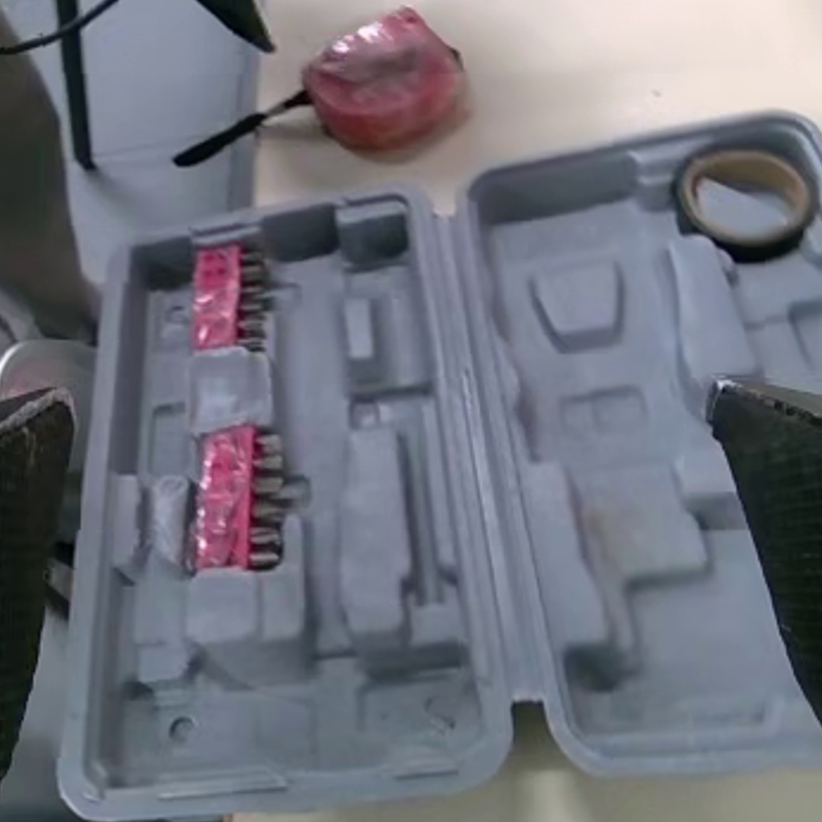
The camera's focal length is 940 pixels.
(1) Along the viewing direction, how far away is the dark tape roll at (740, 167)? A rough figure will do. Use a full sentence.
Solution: Looking through the camera, the dark tape roll at (740, 167) is about 31 cm away.
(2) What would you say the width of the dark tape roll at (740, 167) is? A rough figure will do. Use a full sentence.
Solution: To fit around the dark tape roll at (740, 167), the fingers should spread 4 cm.
